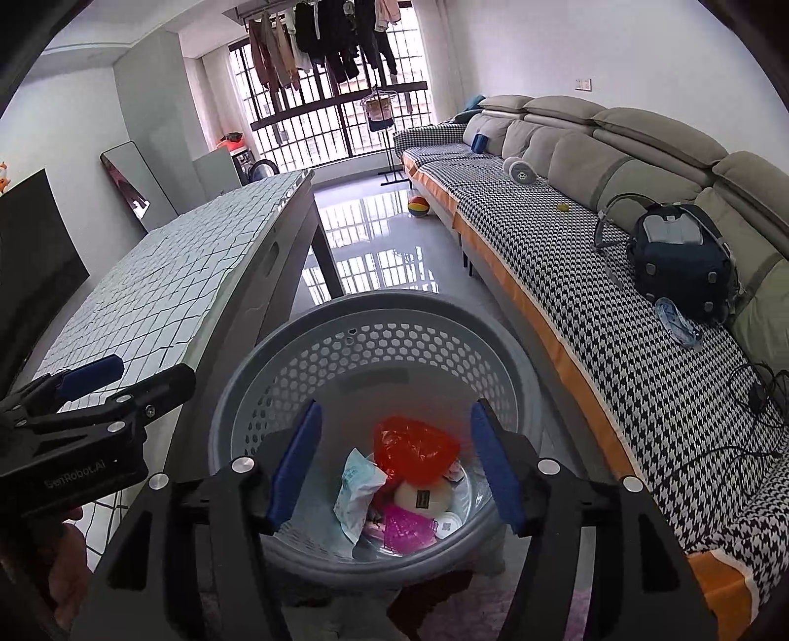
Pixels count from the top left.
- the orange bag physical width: 4.3 inches.
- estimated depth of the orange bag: 13.6 inches.
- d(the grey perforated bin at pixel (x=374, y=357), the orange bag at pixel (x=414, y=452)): 4.9 inches.
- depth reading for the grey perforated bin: 13.8 inches.
